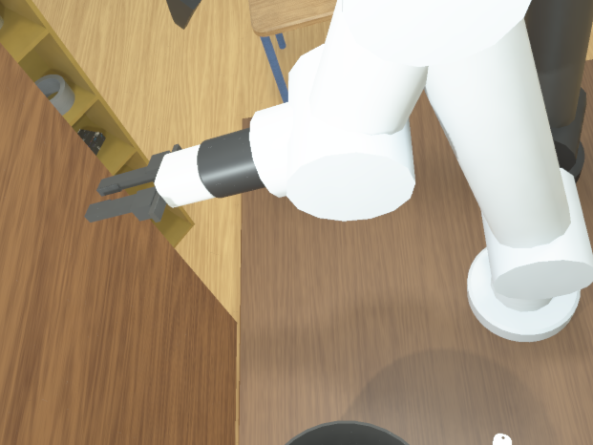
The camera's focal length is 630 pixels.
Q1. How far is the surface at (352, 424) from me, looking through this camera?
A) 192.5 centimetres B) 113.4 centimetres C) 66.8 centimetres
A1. C)

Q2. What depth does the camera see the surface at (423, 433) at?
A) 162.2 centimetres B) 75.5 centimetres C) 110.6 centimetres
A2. B)

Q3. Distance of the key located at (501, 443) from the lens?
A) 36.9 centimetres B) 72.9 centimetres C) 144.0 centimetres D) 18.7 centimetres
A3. B)

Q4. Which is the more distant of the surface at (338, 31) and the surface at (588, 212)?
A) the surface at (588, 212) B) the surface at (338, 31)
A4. A)

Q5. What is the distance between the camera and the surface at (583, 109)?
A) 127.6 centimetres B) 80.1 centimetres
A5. B)

